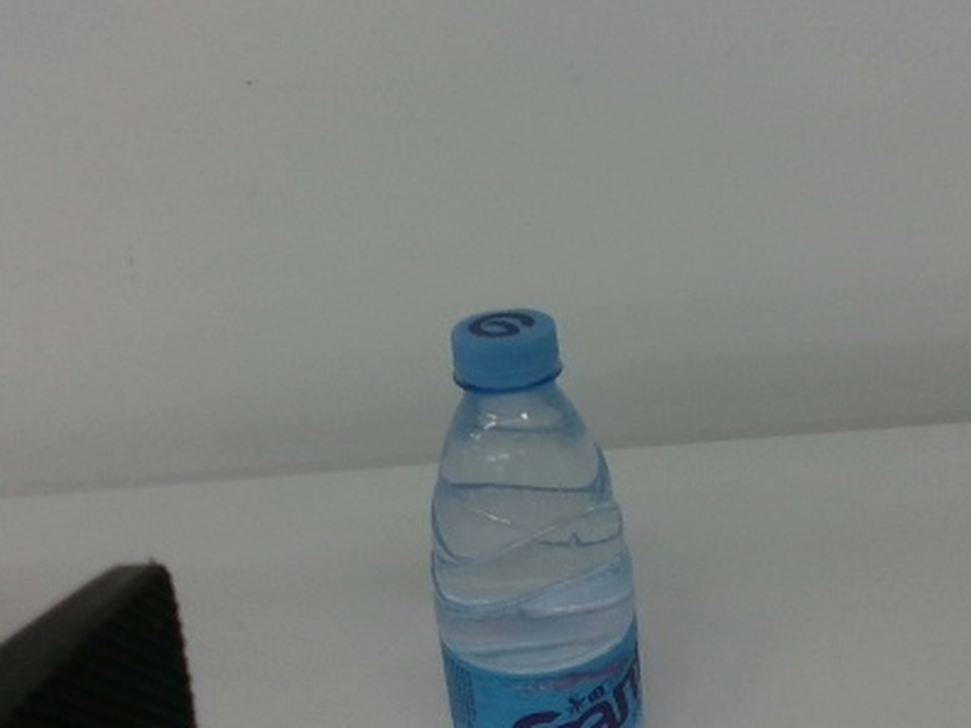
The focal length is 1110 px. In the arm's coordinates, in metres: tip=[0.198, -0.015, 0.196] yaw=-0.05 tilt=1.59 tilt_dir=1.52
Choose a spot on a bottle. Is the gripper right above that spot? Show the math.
Bottle: at (535, 591)
Spot straight below the gripper: below the picture
Error right in the picture ~ -0.017 m
Error up in the picture ~ 0.180 m
Picture right, in the arm's axes = (cos(yaw), sin(yaw)) = (cos(-0.05), sin(-0.05)) = (0.999, -0.050)
Picture up, in the arm's axes = (-sin(yaw), cos(yaw)) = (0.050, 0.999)
Move = error right * picture right + error up * picture up = -0.017 * (0.999, -0.050) + 0.180 * (0.050, 0.999) = (-0.008, 0.181) m
Target = tip + move = (0.198, -0.015) + (-0.008, 0.181) = (0.190, 0.166) m
Distance to move = sqrt((-0.008)**2 + 0.181**2) = 0.181 m
Lined up (within 0.02 m)? 0.181 >= 0.02, so no
